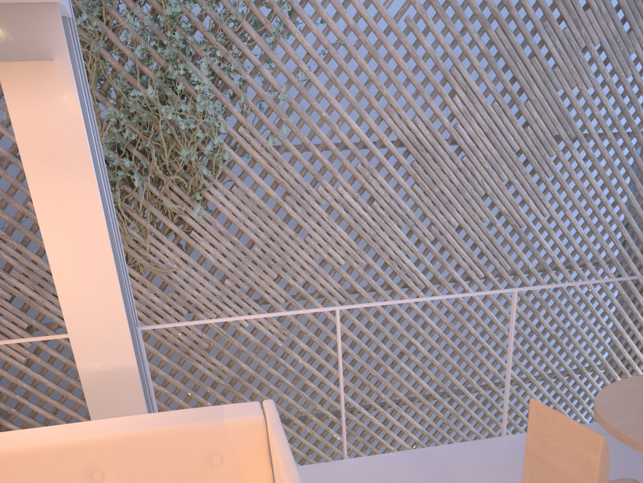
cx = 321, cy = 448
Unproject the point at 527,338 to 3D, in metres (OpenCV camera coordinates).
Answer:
(1.43, -0.77, 3.59)

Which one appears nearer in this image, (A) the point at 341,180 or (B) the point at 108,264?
(B) the point at 108,264

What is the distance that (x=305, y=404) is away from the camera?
3341mm

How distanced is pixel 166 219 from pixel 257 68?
848 millimetres

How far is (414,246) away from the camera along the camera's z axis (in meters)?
3.10

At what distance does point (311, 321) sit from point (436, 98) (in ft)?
7.38

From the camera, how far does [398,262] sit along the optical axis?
311cm

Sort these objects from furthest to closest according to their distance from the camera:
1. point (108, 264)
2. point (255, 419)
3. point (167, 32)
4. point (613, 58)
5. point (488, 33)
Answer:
1. point (613, 58)
2. point (488, 33)
3. point (167, 32)
4. point (108, 264)
5. point (255, 419)

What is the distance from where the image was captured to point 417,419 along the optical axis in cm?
497

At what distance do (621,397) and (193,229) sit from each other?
2.35 metres

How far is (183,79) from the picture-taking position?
2462 mm

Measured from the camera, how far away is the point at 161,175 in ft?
8.31

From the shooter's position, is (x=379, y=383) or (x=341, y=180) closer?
(x=341, y=180)

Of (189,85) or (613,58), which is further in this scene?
(613,58)

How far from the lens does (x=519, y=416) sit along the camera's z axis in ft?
12.6

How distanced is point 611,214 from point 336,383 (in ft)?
7.05

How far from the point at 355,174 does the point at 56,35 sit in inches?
80.0

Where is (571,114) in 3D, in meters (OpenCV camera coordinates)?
(2.01, -2.69, 4.16)

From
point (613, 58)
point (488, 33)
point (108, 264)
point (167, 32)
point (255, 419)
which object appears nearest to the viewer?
point (255, 419)

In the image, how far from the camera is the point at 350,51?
8.63 feet

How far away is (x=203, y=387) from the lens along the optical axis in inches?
120

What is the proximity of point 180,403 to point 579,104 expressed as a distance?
2.96 meters

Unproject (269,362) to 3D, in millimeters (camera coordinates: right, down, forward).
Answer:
(-449, -752, 4474)
